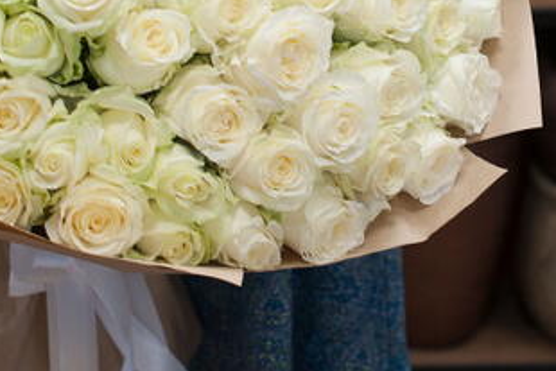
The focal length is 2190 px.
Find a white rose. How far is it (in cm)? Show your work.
Pixel: (210, 113)
Edges: (171, 81), (246, 142)
Span in pixels = √((246 - 171)² + (142 - 81)²) = 97 px
Physical span ≈ 5.5 cm
Depth = focal length · physical span / span in pixels = 2190 · 5.5 / 97 = 124.2 cm
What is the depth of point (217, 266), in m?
1.29
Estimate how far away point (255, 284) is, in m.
1.70
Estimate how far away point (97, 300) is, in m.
1.48
